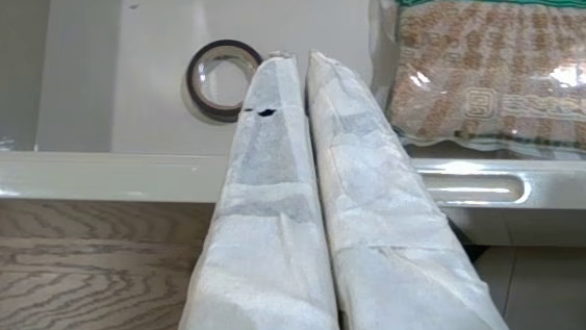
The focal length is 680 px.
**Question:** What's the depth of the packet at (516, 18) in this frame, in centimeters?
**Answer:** I'd say 51.5 centimeters.

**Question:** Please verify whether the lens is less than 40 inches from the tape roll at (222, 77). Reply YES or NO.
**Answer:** YES

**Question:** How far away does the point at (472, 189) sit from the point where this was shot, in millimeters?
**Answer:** The point at (472, 189) sits about 339 millimeters away.

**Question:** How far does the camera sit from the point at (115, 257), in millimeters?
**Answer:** Roughly 931 millimeters.

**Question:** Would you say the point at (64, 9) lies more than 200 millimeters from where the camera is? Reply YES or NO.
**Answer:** YES

